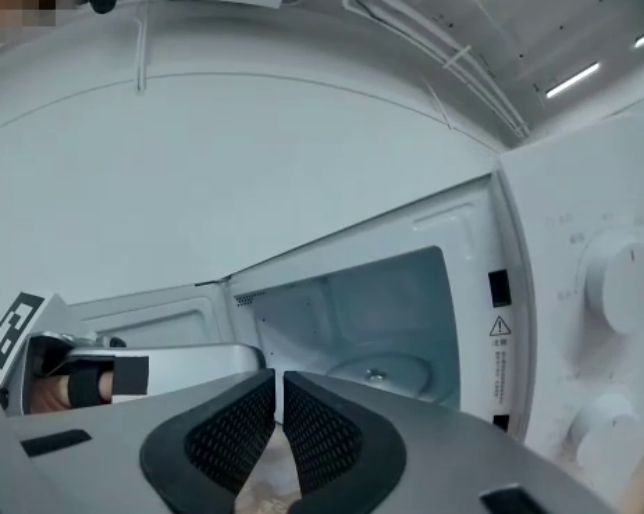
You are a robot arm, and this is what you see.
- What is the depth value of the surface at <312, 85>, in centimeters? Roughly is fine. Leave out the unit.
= 112
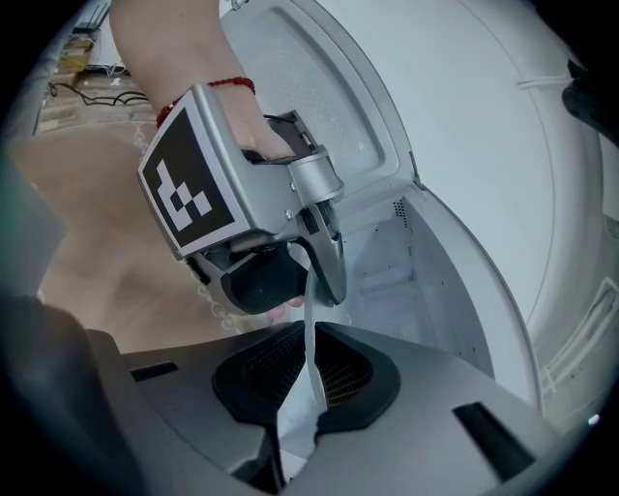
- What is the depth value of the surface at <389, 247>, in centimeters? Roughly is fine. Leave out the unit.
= 28
